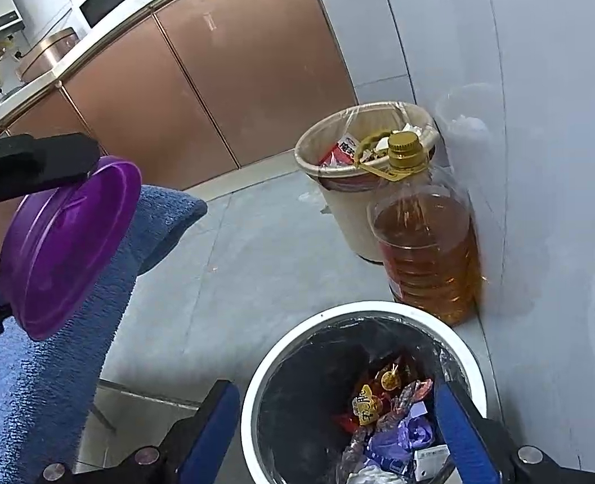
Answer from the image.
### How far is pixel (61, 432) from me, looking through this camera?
about 20.3 cm

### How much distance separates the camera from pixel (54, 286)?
about 14.4 cm

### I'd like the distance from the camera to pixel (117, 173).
about 12.7 cm

